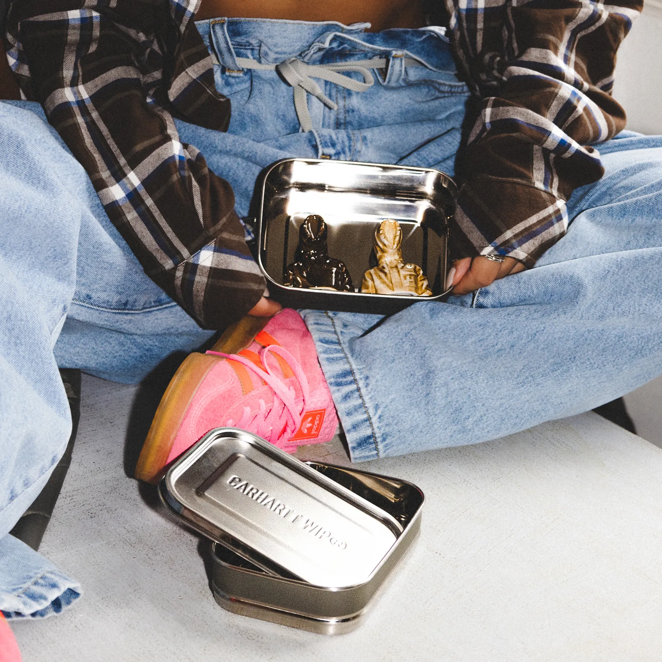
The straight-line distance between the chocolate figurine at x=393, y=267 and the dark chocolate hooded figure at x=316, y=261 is 0.06 metres.
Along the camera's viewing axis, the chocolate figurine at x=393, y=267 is 0.77 metres out.
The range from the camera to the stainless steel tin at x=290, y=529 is 0.66 metres.
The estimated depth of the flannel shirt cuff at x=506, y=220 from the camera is 0.77 metres.
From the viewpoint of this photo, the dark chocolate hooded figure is 0.77 metres away.
